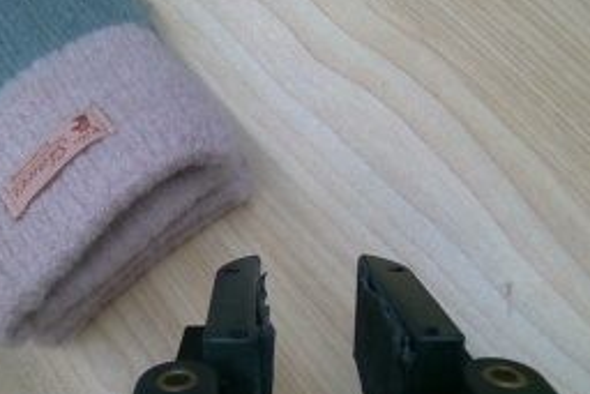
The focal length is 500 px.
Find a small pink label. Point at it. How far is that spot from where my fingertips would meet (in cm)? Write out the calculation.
Where the fingertips would meet: pixel (306, 291), depth ≈ 11.2 cm
Small pink label: pixel (88, 127), depth ≈ 12.1 cm
Forward = object depth - fingertip depth = 12.1 - 11.2 = 0.9 cm
Right of the fingertips ≈ -5.2 cm
Down from the fingertips ≈ -3.9 cm
Distance = √(forward² + right² + down²) = √(0.9² + (-5.2)² + (-3.9)²) = 6.6 cm
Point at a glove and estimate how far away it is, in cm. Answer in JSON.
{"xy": [1, 107], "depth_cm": 13.1}
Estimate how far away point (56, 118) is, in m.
0.125
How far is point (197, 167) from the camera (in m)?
0.127
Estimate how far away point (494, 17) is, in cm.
17.0
